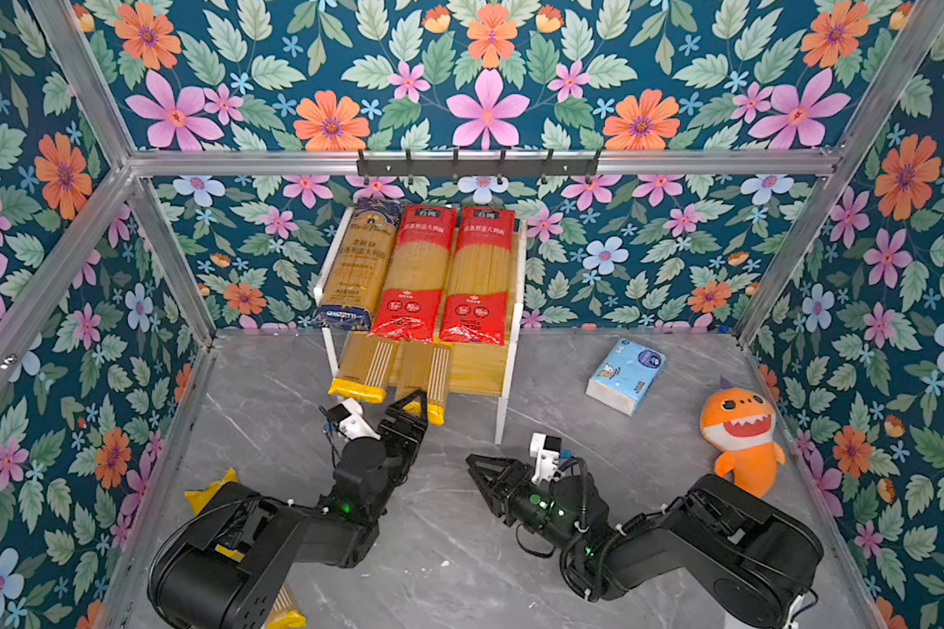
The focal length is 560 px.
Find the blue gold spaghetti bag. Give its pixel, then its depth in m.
(360, 270), 0.818 m
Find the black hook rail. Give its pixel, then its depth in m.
(409, 169), 0.934 m
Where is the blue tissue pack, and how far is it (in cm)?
(625, 378), 107.7 cm
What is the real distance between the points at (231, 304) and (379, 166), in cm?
49.3
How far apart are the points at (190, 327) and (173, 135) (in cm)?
42.9
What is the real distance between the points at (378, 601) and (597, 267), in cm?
75.7
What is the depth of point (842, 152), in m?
0.92
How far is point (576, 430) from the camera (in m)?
1.07
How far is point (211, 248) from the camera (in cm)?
110.6
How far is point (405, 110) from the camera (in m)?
0.90
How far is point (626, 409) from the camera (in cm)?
107.5
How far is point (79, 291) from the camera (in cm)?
87.6
